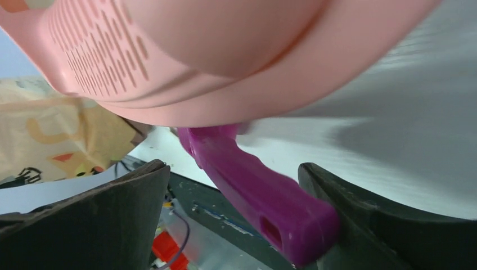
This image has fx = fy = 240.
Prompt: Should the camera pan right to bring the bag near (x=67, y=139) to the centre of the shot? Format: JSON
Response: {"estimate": "no"}

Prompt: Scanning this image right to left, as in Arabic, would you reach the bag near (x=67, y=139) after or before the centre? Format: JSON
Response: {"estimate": "after"}

